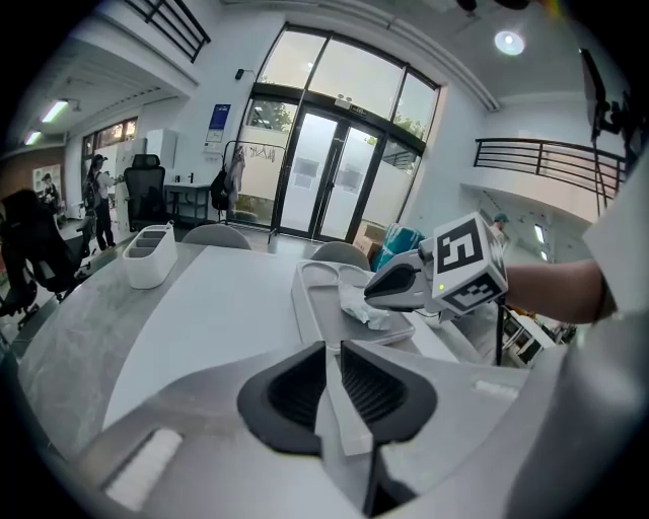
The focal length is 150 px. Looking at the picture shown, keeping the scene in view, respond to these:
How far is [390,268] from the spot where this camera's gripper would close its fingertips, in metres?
0.162

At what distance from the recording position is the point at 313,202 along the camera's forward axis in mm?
2733

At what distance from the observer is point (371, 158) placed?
96.31 inches

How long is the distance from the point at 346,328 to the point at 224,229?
22.01 inches

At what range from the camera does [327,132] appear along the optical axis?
2.161 m

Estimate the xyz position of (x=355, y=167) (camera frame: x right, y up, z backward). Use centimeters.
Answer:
(48.9, 176.4, -250.9)

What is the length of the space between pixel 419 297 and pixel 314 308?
6.31 inches

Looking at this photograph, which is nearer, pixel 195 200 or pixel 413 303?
pixel 413 303

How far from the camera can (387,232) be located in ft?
7.515

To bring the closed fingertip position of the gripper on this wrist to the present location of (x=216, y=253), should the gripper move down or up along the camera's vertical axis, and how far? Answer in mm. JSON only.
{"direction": "up", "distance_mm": 87}

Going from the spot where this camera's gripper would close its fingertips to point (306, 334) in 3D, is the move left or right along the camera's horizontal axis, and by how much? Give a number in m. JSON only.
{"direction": "left", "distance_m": 0.046}

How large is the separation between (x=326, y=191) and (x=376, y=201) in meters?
1.031

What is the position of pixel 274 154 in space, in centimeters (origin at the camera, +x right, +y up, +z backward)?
(-89.7, 181.4, -213.8)

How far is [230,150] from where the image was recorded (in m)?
1.884

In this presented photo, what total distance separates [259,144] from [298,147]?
0.671 m

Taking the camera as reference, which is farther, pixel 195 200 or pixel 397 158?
pixel 397 158

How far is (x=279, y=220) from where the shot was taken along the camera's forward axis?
2774 mm

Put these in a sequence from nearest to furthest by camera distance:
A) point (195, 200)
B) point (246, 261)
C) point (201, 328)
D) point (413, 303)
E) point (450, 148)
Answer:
point (413, 303) → point (201, 328) → point (246, 261) → point (195, 200) → point (450, 148)

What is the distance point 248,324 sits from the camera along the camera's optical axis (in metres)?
0.266

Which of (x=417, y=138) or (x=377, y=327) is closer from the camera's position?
(x=377, y=327)

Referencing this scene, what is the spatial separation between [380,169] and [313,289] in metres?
3.108

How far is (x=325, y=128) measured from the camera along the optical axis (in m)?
2.122

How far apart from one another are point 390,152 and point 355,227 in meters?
1.651

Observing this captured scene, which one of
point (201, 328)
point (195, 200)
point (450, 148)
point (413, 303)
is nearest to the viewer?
point (413, 303)

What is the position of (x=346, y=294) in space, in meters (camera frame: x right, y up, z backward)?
(0.033, -0.057, -0.282)

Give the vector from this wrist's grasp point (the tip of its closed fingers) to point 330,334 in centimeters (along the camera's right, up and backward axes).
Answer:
(-0.6, -4.8, -10.0)

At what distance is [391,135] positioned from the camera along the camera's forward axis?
222.8 centimetres
